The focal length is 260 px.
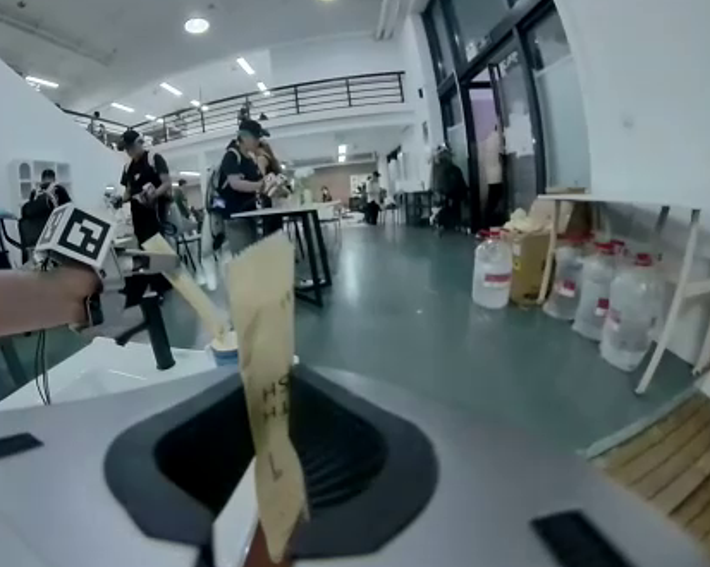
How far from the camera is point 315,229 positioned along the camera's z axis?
78.34 inches

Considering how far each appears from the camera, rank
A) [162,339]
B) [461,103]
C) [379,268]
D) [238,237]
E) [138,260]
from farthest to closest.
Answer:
[461,103], [379,268], [238,237], [162,339], [138,260]

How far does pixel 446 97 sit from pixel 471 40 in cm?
122.8

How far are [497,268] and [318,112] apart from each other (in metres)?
5.113

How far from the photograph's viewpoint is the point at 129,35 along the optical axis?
8.076ft

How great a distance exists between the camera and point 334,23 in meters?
4.016

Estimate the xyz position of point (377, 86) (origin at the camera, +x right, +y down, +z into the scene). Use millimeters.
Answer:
(744, -4392, 4976)

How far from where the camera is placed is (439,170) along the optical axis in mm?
3968

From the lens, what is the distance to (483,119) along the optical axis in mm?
3278

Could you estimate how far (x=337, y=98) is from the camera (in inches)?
196.30

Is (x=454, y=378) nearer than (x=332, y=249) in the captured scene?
Yes

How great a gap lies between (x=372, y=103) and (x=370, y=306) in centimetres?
507.9

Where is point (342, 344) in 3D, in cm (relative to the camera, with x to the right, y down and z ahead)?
(-6.1, 34.3, 147.8)

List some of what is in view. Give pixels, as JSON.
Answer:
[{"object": "tan paper strip", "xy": [265, 361]}]

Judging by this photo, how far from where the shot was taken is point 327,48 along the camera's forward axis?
4.544 metres

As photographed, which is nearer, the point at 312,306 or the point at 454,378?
the point at 454,378

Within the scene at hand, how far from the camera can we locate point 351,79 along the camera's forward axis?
4.842m

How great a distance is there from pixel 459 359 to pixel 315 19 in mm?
6548
